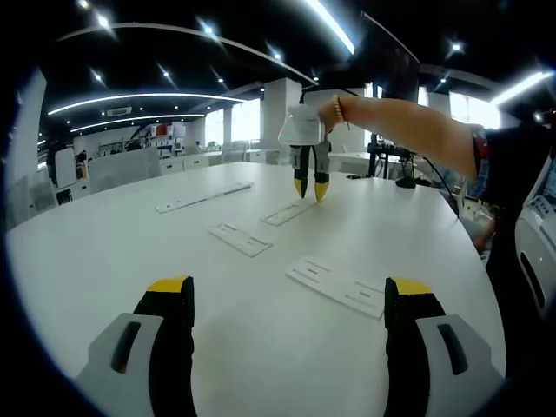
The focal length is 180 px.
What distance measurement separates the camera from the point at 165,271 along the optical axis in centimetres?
18.5

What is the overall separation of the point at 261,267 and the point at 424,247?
0.794 feet

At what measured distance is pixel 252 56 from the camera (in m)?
2.766

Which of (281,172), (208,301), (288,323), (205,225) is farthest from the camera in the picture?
(281,172)

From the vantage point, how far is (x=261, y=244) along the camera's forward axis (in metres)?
0.259

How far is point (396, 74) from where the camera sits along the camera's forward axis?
2.531m

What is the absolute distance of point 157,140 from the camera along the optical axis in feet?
14.388

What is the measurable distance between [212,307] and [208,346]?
43 mm

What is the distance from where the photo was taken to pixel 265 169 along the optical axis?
0.975m

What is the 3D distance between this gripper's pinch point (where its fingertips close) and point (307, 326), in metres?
0.047

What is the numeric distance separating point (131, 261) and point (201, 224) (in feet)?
0.538

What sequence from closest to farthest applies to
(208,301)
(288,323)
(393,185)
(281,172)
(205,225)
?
(288,323), (208,301), (205,225), (393,185), (281,172)

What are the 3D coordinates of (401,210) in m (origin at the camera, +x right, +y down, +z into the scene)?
(0.282, 0.003, 0.379)

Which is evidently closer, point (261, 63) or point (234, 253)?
point (234, 253)

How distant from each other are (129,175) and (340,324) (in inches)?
52.13

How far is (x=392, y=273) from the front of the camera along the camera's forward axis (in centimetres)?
17.7

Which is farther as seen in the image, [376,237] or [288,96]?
[288,96]

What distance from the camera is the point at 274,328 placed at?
0.123 metres

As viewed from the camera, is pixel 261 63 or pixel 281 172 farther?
pixel 261 63

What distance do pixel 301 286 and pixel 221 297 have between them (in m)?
0.080

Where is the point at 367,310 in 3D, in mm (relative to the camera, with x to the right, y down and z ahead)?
(72, 89, 132)

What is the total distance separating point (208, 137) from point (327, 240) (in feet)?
22.147

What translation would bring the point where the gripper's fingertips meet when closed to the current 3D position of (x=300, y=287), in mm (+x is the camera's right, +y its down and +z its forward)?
(18, 28, 47)

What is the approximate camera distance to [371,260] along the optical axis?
8.18 inches

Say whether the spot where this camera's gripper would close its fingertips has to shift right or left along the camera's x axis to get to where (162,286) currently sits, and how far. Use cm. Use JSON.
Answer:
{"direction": "left", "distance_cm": 6.5}

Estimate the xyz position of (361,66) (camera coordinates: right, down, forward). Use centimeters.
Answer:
(164.7, -305.5, 278.2)

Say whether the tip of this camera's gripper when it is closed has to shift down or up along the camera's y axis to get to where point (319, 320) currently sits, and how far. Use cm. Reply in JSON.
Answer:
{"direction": "down", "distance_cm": 4.1}
